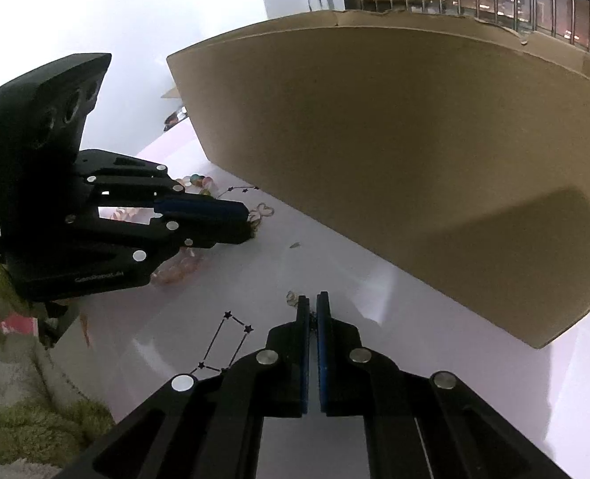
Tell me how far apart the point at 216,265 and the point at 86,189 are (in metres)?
0.099

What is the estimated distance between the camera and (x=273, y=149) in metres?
0.146

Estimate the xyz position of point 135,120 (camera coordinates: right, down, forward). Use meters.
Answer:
(-0.933, -0.685, 1.276)

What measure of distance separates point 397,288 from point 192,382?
10.2cm

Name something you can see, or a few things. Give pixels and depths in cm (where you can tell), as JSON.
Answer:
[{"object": "pale table", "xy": [402, 299], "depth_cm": 12.2}, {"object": "thin gold chain", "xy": [312, 319]}]

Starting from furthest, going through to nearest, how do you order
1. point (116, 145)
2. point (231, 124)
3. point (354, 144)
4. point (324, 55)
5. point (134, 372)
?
point (116, 145) → point (231, 124) → point (134, 372) → point (354, 144) → point (324, 55)

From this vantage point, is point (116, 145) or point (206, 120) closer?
point (206, 120)

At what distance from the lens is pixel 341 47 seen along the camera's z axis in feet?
0.215

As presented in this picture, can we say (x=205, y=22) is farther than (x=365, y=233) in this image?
Yes

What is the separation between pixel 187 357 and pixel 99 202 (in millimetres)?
115

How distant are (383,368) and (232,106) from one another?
15.3 cm

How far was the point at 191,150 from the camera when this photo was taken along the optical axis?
289 mm

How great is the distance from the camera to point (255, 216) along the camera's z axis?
184mm

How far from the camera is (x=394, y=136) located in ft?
0.258

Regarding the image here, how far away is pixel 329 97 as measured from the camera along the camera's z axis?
87 millimetres

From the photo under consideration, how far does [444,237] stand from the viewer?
92 millimetres

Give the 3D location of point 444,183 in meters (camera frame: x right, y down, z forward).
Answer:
(0.047, -0.018, 0.076)

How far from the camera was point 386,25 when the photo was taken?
8.32 inches
